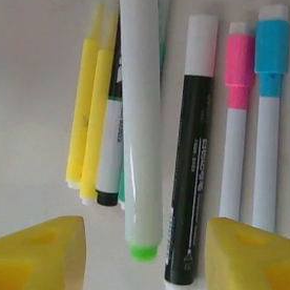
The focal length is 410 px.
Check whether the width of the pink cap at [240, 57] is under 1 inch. Yes
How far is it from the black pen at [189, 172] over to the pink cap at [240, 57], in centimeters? Somewhere around 6 centimeters.
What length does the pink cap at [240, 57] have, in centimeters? Approximately 4 centimeters.
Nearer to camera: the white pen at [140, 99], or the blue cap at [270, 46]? The white pen, I think.
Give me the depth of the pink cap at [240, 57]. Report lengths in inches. It's about 8 inches away.
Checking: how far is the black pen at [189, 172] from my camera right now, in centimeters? Maybe 21 centimeters.
